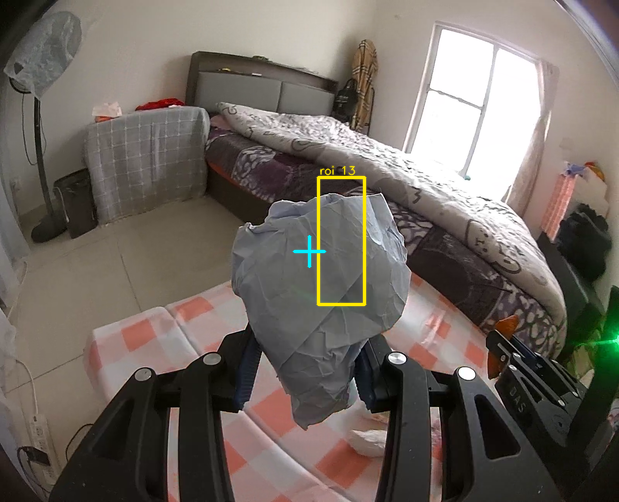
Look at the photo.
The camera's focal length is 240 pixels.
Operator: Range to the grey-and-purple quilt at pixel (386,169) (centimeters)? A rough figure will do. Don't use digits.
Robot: Seventy-two centimetres
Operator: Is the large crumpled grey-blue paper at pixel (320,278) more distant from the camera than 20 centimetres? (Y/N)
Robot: N
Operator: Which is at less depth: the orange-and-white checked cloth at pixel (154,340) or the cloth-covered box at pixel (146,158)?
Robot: The orange-and-white checked cloth
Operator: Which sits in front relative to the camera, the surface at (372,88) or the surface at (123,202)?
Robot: The surface at (123,202)
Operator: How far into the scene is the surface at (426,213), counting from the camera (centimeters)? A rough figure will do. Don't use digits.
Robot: Sixty-two centimetres
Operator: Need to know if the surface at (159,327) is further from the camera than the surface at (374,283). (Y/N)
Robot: Y
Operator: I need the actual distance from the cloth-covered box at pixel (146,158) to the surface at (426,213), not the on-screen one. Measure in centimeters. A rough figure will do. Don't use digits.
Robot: One hundred nineteen centimetres
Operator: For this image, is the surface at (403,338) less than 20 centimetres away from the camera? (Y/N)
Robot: N
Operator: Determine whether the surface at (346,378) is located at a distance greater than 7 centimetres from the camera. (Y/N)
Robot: Y
